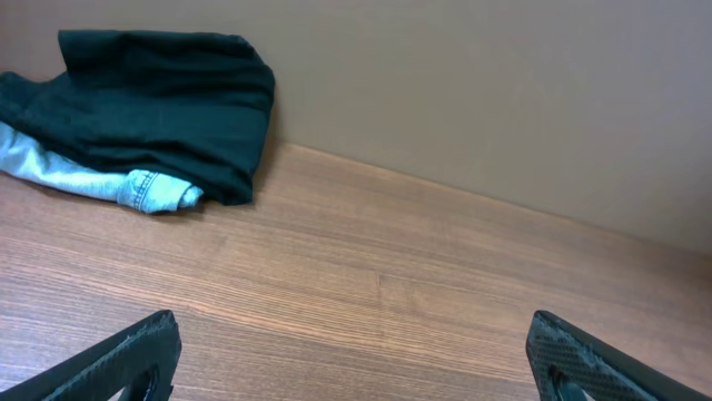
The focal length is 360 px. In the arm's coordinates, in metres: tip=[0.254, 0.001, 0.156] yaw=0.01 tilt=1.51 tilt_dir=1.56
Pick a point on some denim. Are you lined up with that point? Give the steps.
Denim: at (100, 178)
Going straight down, the gripper lands: below the picture
Offset right in the picture ≈ -0.218 m
Offset up in the picture ≈ 0.247 m
Picture right, in the arm's axes = (cos(yaw), sin(yaw)) = (cos(0.01), sin(0.01)) = (1.000, 0.010)
Picture up, in the arm's axes = (-sin(yaw), cos(yaw)) = (-0.010, 1.000)
Move = offset right × picture right + offset up × picture up = -0.218 × (1.000, 0.010) + 0.247 × (-0.010, 1.000) = (-0.220, 0.245) m
New position = tip + move = (0.254, 0.001) + (-0.220, 0.245) = (0.034, 0.246) m
Distance to move = √((-0.220)² + 0.245²) = 0.329 m
Lined up (within 0.02 m)? 0.329 ≥ 0.02, so no
